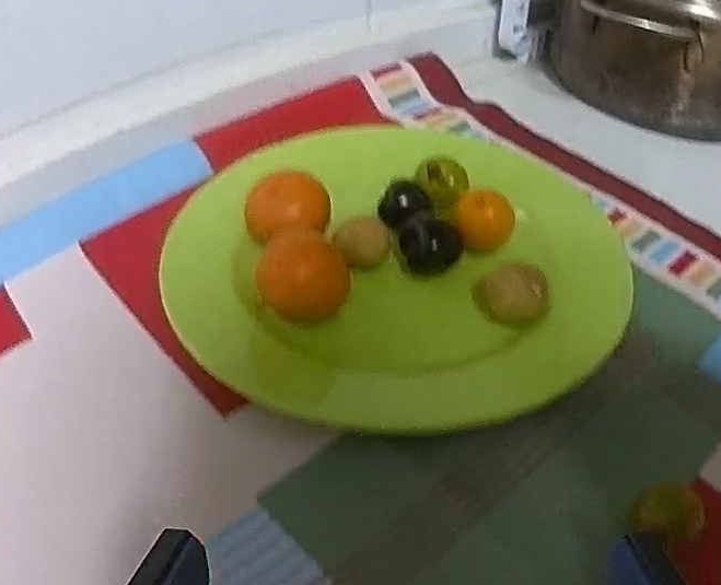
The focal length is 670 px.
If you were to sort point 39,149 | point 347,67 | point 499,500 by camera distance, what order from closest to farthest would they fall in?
1. point 499,500
2. point 39,149
3. point 347,67

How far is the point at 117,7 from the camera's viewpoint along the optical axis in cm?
33.6

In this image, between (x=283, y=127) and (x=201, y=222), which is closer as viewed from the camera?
(x=201, y=222)

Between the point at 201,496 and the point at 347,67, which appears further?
the point at 347,67

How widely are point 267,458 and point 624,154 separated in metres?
0.321

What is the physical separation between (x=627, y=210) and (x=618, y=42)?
13.9 centimetres

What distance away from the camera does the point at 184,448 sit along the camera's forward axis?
0.251 metres

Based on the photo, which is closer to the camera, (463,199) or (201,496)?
(201,496)

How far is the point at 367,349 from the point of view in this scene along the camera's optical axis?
0.282m

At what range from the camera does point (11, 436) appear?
25.4cm

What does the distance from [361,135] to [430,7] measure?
0.169 metres

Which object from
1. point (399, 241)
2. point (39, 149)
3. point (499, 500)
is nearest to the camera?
point (499, 500)

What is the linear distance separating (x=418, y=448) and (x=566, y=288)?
10.9 cm

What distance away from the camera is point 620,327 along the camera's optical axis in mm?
270

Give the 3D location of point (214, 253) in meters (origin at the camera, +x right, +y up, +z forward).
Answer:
(-0.069, 0.019, 0.316)

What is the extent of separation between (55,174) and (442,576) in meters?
0.290

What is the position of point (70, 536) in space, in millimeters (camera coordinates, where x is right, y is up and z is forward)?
(-109, -87, 221)

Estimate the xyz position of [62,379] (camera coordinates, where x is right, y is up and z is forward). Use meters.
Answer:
(-0.133, -0.036, 0.278)

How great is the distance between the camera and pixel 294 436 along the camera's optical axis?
0.255 m

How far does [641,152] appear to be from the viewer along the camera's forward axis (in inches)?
16.92

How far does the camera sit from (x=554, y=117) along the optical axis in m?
0.463

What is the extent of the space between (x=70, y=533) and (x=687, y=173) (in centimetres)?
41.6

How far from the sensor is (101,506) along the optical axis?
0.231 metres
